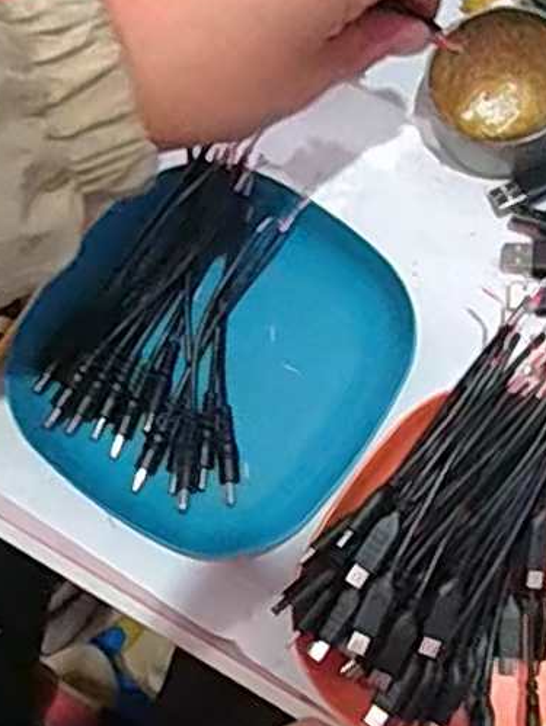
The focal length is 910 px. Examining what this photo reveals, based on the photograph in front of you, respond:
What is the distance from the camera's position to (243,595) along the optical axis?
35.7cm

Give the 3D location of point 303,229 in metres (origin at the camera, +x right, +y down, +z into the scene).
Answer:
(0.013, -0.055, 0.377)

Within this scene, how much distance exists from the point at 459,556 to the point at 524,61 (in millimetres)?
214

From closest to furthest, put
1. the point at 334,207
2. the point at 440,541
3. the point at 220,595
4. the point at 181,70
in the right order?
the point at 181,70
the point at 440,541
the point at 220,595
the point at 334,207

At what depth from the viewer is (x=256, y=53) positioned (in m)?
0.27

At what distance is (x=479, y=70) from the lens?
393 mm

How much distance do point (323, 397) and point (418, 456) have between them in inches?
2.14

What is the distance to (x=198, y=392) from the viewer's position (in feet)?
1.23

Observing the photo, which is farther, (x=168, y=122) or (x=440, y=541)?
(x=440, y=541)

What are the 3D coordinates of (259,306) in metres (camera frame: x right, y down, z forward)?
(-0.004, -0.023, 0.381)

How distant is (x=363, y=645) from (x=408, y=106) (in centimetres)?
23.2

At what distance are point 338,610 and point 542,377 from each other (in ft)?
0.37

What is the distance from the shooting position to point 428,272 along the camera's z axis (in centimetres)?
38.5

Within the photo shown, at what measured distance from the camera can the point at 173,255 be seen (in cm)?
37.7

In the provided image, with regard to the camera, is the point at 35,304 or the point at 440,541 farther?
the point at 35,304

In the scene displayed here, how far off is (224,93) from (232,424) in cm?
14.3

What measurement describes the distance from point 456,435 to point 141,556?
0.440 feet

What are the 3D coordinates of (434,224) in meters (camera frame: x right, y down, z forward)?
(0.070, -0.060, 0.390)

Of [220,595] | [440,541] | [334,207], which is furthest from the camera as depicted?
[334,207]

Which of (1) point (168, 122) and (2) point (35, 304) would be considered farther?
(2) point (35, 304)

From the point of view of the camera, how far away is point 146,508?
366mm

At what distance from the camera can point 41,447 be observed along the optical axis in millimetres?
371

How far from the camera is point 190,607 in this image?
0.36m
